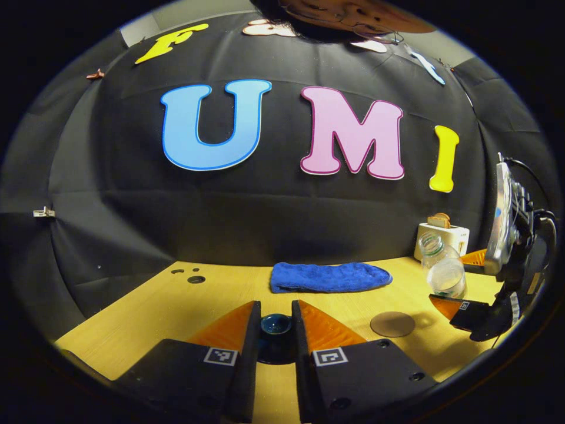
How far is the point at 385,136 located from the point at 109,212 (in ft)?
3.092

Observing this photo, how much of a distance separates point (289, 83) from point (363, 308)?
0.690 m

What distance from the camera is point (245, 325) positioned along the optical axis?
0.097 m

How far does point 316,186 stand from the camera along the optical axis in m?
0.513

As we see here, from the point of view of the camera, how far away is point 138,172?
43.3cm

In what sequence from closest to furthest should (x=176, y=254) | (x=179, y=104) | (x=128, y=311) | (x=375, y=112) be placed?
(x=128, y=311)
(x=179, y=104)
(x=375, y=112)
(x=176, y=254)

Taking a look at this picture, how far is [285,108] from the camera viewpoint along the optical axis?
17.60 inches

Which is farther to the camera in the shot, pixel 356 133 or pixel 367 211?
pixel 367 211

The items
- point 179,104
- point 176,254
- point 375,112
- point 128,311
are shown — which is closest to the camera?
point 128,311

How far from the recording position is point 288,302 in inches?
15.44

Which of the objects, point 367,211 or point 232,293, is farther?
point 367,211

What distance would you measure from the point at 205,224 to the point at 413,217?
2.299 feet

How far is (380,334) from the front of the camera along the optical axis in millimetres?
239

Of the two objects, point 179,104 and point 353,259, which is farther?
point 353,259

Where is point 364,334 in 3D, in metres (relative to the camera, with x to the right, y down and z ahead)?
(0.154, 0.251, 0.252)

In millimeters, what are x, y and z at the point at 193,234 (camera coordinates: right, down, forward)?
(-281, 79, 543)

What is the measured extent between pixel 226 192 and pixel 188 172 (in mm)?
126

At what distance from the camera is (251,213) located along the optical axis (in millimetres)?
526

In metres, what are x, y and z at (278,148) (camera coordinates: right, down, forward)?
(-0.010, -0.193, 0.475)

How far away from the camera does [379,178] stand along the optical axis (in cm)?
51.5

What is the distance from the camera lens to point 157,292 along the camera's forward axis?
1.203 ft

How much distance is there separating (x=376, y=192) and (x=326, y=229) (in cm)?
20.2

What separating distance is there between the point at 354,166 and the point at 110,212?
80.3 cm
